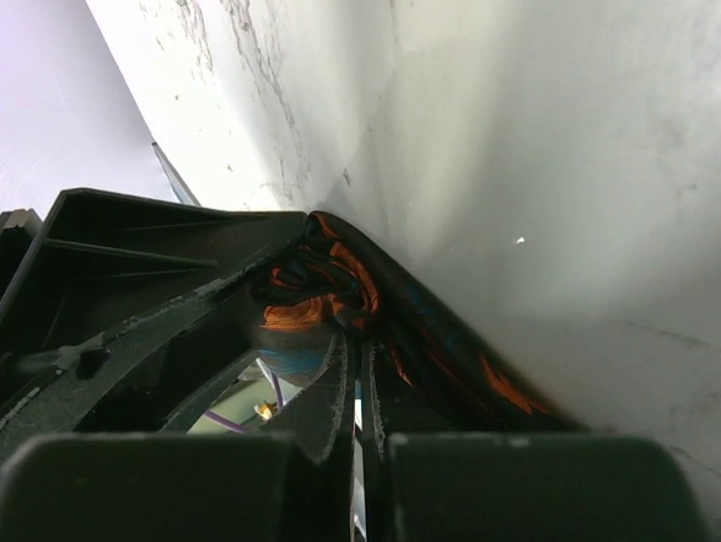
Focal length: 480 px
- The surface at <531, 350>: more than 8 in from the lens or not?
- No.
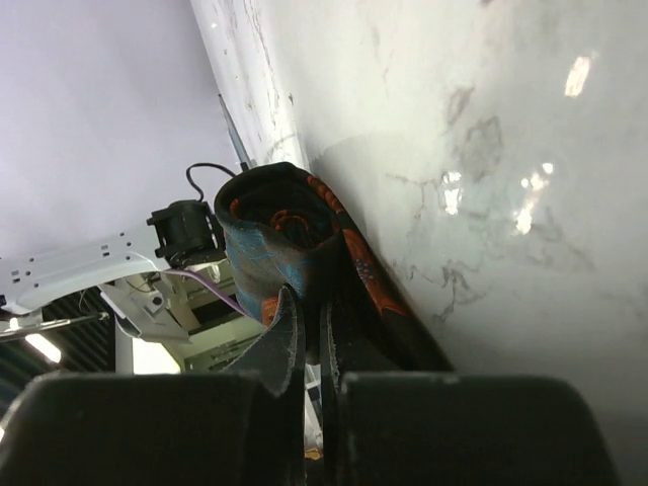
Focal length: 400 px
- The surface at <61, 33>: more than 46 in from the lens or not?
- No.
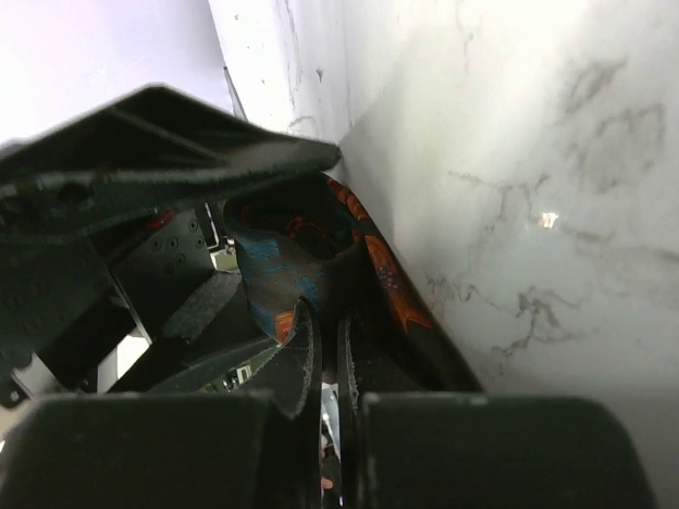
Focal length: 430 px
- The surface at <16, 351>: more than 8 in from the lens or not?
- No.
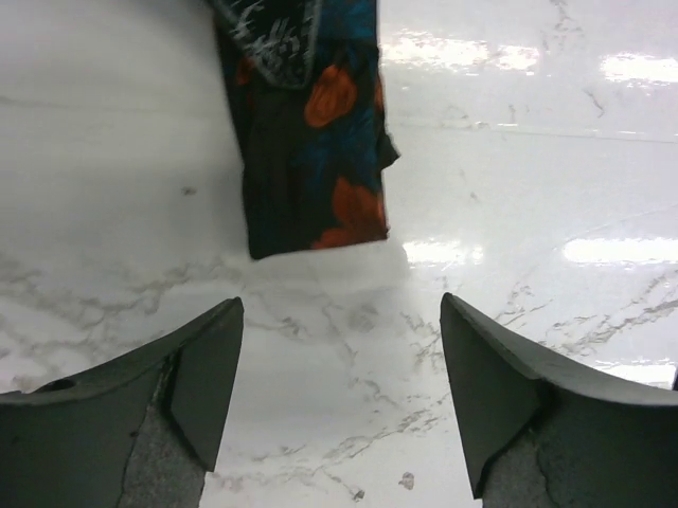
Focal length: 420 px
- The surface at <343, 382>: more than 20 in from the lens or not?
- No.
